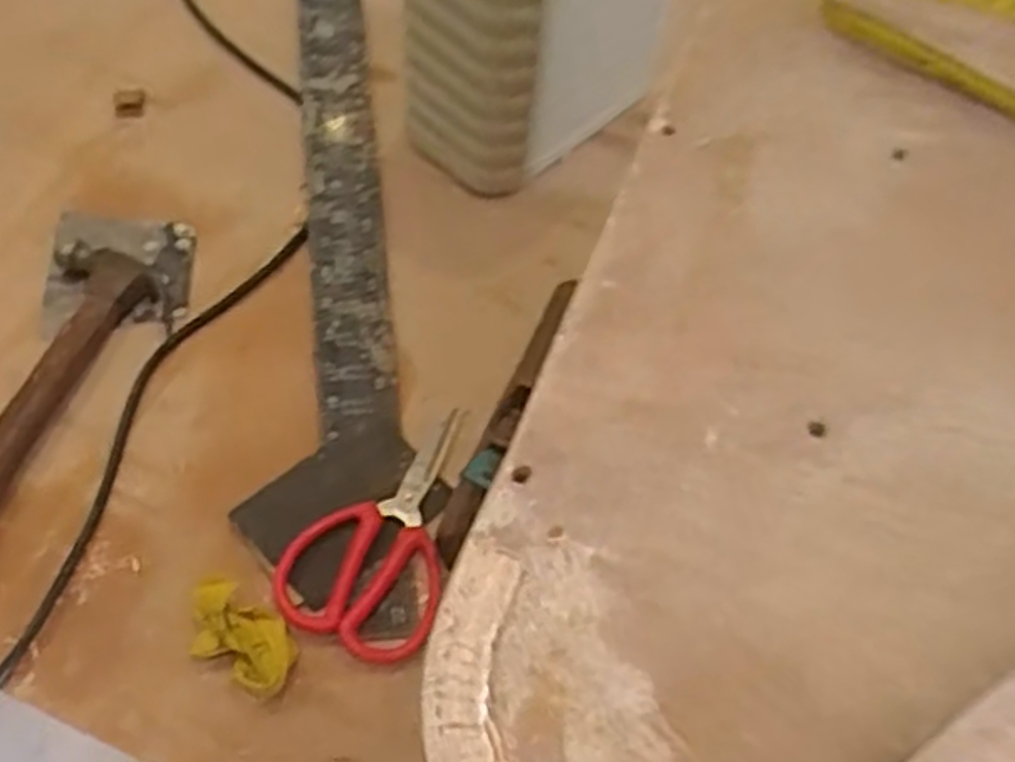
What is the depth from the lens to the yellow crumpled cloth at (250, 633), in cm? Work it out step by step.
Edge pixels: (192, 608), (292, 671)
Real size across the line of sight ~ 6.4 cm
Size in pixels = sqrt((292 - 192)**2 + (671 - 608)**2) = 118 px
Focal length ~ 1060 px
Distance from the camera = focal length * real size / size in pixels = 1060 * 6.4 / 118 = 57.5 cm
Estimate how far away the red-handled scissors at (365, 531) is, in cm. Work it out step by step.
Edge pixels: (274, 571), (458, 423)
Real size across the line of sight ~ 13.6 cm
Size in pixels = sqrt((458 - 274)**2 + (571 - 423)**2) = 236 px
Distance from the camera = focal length * real size / size in pixels = 1060 * 13.6 / 236 = 61.1 cm
